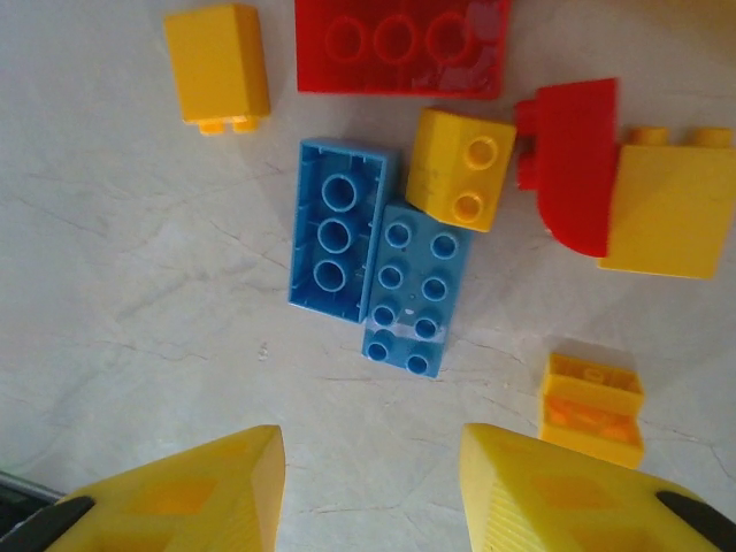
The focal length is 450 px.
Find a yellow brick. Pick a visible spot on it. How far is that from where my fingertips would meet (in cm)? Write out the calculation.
Where the fingertips would meet: at (369, 448), depth ≈ 9.3 cm
Yellow brick: at (675, 190), depth ≈ 12.9 cm
Forward = object depth - fingertip depth = 12.9 - 9.3 = 3.6 cm
Right of the fingertips ≈ 8.9 cm
Down from the fingertips ≈ -6.0 cm
Straight-line distance = sqrt(forward^2 + right^2 + down^2) = sqrt(3.6^2 + 8.9^2 + (-6.0)^2) = 11.3 cm
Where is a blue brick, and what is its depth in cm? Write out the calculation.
Location: (346, 183)
Edge pixels: (324, 313), (352, 144)
Apparent size = sqrt((352 - 324)^2 + (313 - 144)^2) = 171 px
True size ≈ 6.4 cm
Depth = focal length * true size / apparent size = 450 * 6.4 / 171 = 16.8 cm
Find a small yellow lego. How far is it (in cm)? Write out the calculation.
Location: (461, 158)
Edge pixels: (446, 222), (470, 118)
Apparent size = sqrt((470 - 446)^2 + (222 - 118)^2) = 107 px
True size ≈ 3.1 cm
Depth = focal length * true size / apparent size = 450 * 3.1 / 107 = 13.0 cm
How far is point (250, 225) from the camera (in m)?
0.201
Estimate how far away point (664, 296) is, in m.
0.154
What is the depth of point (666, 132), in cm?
12.9
